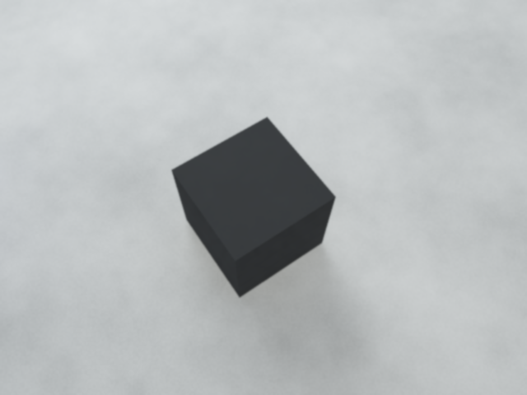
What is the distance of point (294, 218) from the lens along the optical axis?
0.623ft

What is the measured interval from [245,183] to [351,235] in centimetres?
6.8

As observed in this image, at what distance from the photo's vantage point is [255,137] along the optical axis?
0.207 m

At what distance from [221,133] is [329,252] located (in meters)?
0.086

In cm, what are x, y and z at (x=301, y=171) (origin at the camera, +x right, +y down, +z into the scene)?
(1.5, -1.0, 20.0)

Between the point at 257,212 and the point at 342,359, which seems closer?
the point at 257,212

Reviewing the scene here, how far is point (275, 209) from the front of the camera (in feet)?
0.629

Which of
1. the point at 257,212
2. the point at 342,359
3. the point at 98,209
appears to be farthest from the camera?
the point at 98,209

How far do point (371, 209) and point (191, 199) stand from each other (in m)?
0.096

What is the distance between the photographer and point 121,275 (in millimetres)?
228

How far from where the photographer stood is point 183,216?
0.794ft

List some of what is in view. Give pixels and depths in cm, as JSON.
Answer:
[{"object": "block", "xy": [254, 204], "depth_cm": 19.3}]

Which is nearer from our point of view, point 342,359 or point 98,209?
point 342,359

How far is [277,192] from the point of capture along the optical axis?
0.195 meters

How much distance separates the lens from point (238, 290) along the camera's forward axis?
215 mm

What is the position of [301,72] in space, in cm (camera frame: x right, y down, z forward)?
(2.2, -7.2, 28.6)

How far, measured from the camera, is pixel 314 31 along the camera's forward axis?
0.987 feet

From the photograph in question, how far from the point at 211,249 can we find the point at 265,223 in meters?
0.042
